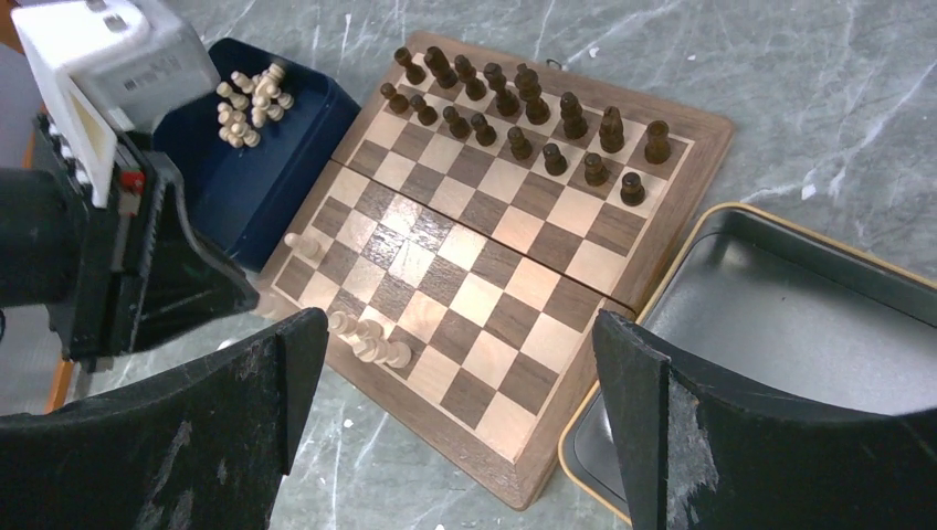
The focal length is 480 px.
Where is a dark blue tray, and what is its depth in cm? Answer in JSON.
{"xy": [249, 182], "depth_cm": 48.7}
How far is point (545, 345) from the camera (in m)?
0.31
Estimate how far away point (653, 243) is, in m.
0.31
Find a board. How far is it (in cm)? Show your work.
Location: (496, 231)
Edge pixels: (385, 409), (573, 74)
Span in the image = sqrt((573 - 385)^2 + (409 - 74)^2) = 384 px
True span: about 28.6 cm
Distance = focal length * true span / span in the image = 480 * 28.6 / 384 = 35.8 cm
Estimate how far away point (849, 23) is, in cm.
33.2
